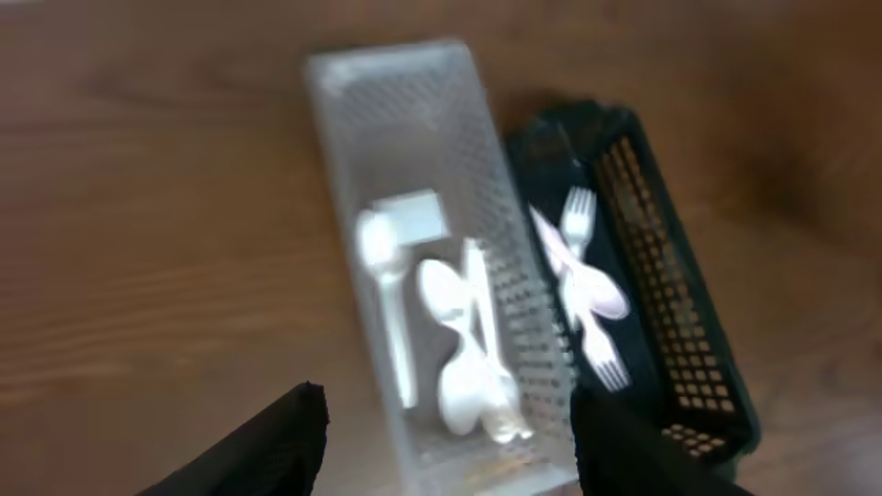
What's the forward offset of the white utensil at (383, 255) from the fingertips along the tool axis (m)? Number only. 0.285
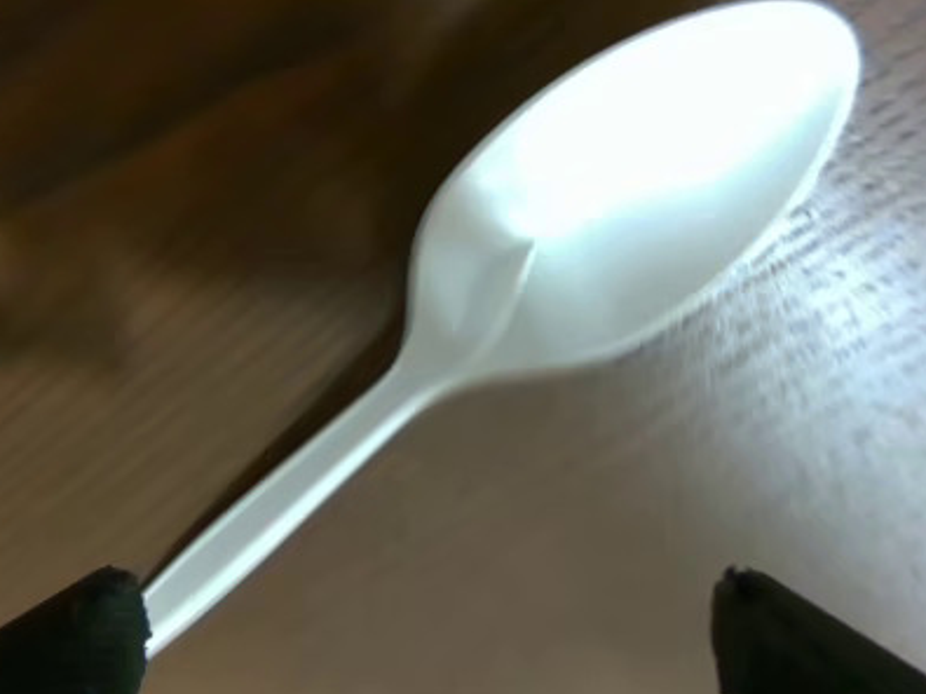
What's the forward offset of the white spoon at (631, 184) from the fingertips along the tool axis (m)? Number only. 0.032
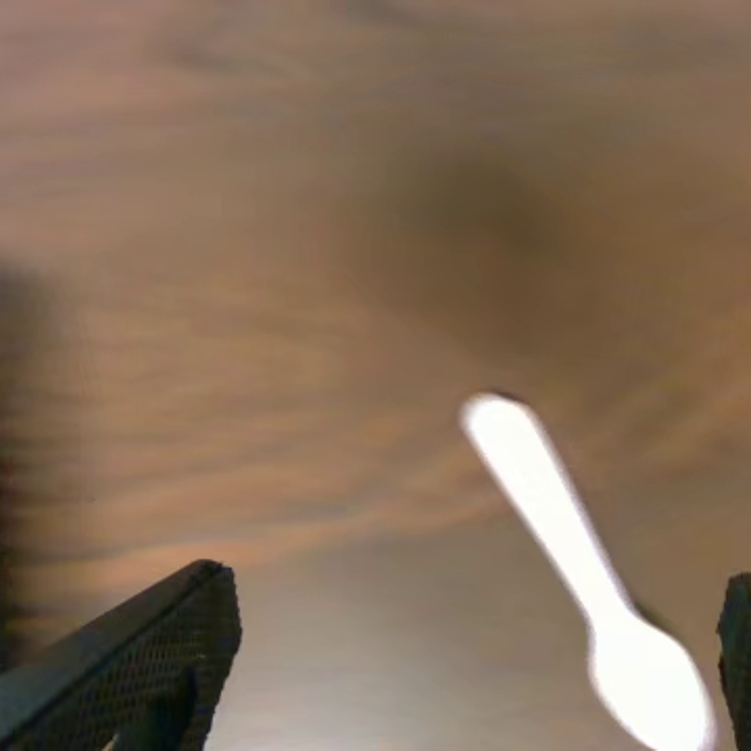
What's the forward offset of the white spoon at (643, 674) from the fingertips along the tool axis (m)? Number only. 0.130
